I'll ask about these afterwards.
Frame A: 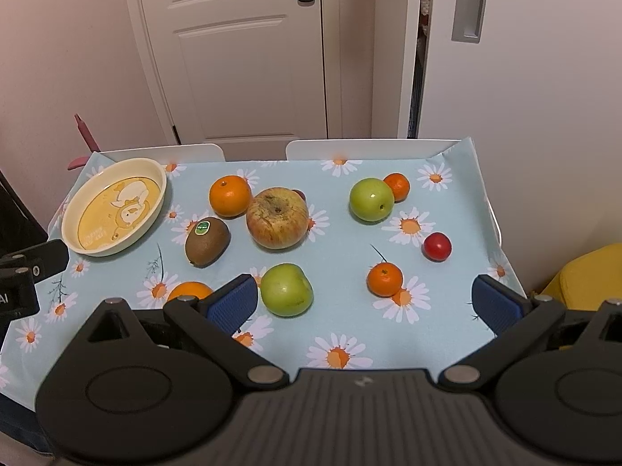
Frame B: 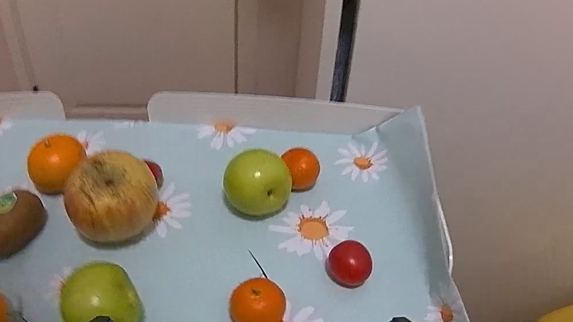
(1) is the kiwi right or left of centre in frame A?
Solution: Left.
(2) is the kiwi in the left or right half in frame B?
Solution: Left.
